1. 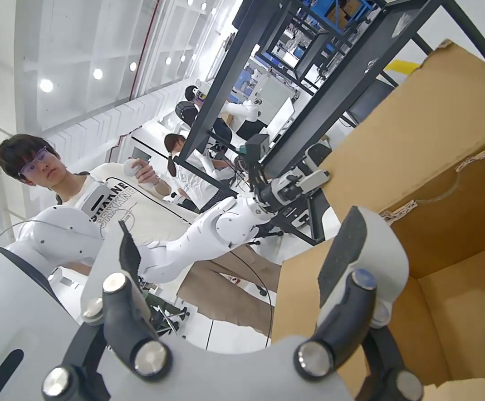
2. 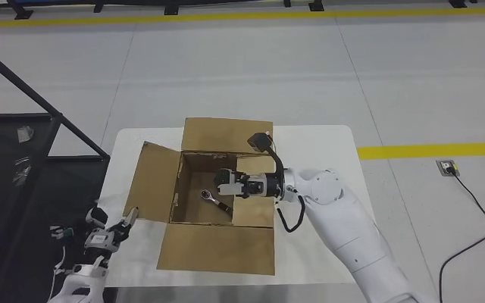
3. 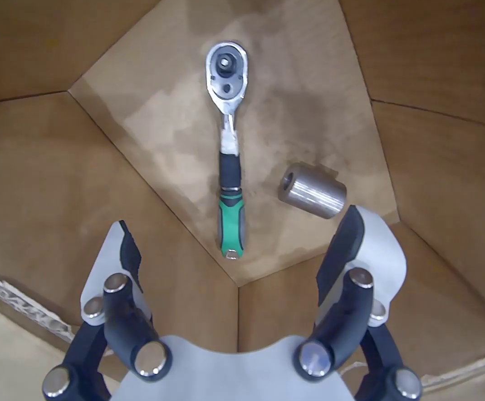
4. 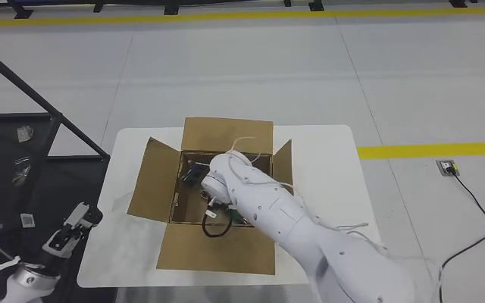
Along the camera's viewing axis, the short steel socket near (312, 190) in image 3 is twenty centimetres out.
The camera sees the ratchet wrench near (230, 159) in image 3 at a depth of twenty centimetres.
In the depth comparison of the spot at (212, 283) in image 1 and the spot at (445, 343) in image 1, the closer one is the spot at (445, 343) in image 1.
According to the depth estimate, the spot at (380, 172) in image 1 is twenty-eight centimetres from the camera.
